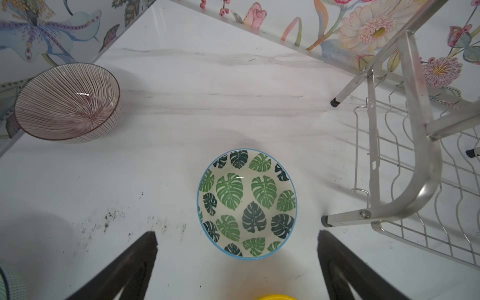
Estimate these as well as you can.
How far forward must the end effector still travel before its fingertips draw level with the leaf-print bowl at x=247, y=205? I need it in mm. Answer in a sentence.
To be level with the leaf-print bowl at x=247, y=205, the gripper must still advance 125 mm.
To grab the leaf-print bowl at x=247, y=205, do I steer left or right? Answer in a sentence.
From the hand's current position, the leaf-print bowl at x=247, y=205 is to the right.
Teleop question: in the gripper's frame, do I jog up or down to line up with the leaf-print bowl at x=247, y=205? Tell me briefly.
Move the gripper down.
